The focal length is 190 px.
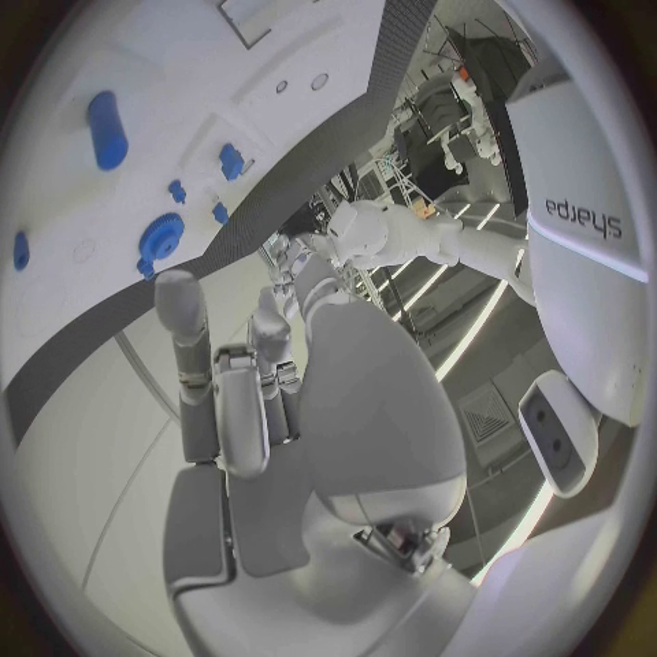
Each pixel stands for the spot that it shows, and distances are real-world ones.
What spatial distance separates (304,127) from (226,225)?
21.9 cm

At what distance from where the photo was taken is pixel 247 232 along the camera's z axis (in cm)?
47.2

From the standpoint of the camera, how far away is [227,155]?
0.476ft

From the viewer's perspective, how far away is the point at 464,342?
1657 millimetres

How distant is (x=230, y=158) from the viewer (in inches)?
5.74

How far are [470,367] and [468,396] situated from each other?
14.39 inches

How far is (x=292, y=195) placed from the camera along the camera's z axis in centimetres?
47.6

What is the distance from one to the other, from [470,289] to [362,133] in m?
3.87

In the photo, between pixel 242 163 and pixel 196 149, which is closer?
pixel 196 149

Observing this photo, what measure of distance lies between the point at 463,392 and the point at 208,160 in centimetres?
311.4

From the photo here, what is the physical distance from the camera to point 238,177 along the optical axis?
212 millimetres

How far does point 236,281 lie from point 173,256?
1233mm

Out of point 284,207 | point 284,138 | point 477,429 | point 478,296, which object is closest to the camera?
point 284,138

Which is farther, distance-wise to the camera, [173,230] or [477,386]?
[477,386]

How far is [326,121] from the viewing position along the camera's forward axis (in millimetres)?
233

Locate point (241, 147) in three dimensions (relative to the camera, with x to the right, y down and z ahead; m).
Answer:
(-0.093, -0.166, 0.161)

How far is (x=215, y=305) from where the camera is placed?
4.155 feet

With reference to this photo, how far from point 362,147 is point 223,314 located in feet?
4.20

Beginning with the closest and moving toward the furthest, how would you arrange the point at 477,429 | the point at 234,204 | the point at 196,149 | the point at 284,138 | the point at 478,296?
1. the point at 196,149
2. the point at 284,138
3. the point at 234,204
4. the point at 477,429
5. the point at 478,296

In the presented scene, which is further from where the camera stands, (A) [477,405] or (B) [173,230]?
(A) [477,405]

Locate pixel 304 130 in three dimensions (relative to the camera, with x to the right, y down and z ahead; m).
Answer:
(-0.027, -0.239, 0.218)

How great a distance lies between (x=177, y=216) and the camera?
0.17m

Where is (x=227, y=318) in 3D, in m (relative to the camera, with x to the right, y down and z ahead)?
(-0.738, -0.068, 1.335)
